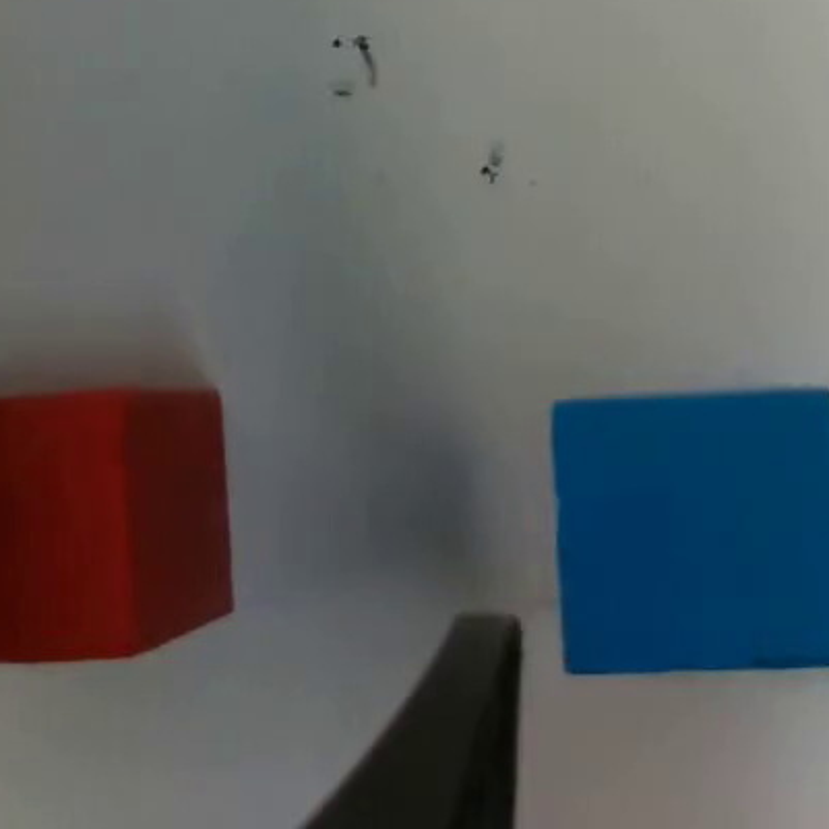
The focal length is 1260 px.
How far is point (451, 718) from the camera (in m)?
0.093
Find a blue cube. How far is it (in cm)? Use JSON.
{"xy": [697, 499], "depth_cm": 22.1}
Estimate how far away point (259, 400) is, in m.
0.280
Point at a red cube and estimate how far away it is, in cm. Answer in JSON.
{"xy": [71, 538], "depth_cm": 23.0}
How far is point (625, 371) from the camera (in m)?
0.273
